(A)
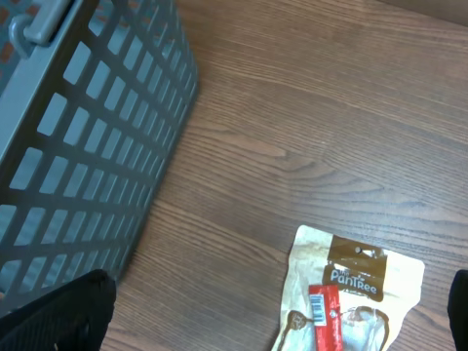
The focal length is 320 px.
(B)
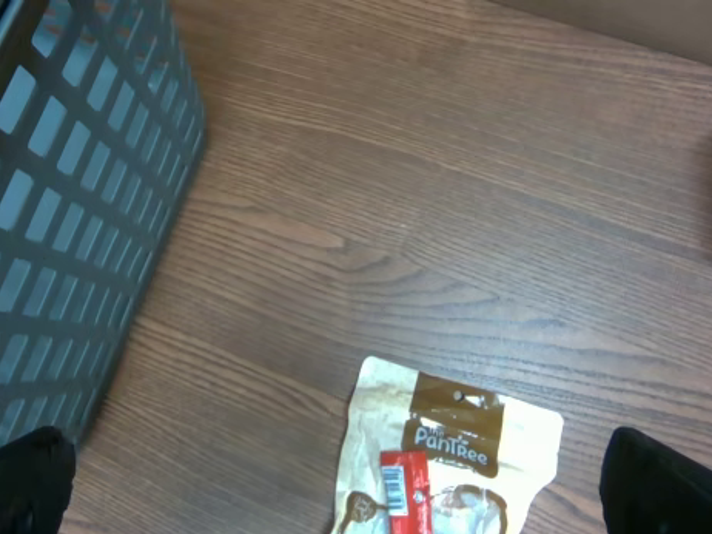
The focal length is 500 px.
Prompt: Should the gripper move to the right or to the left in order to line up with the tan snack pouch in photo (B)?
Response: Right

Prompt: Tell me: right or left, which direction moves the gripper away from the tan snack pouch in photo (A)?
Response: Left

